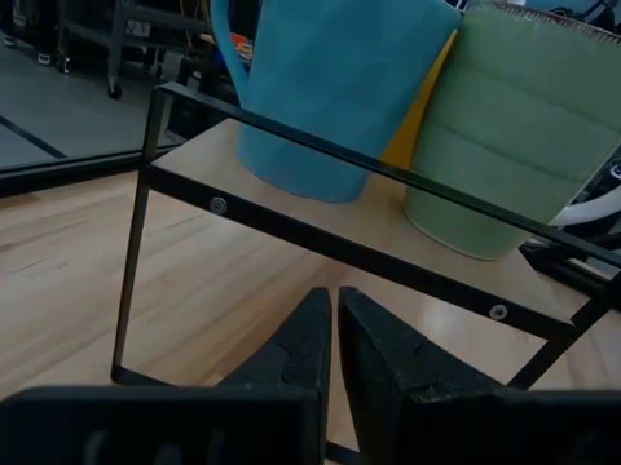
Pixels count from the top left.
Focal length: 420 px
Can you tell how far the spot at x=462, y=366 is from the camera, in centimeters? 6.6cm
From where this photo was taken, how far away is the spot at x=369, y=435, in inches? 3.1in
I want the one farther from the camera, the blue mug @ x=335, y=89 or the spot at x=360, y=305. The blue mug @ x=335, y=89
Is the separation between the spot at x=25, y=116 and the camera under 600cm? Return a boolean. True
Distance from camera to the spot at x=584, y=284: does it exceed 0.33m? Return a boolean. True
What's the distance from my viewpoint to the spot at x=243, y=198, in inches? 6.9in
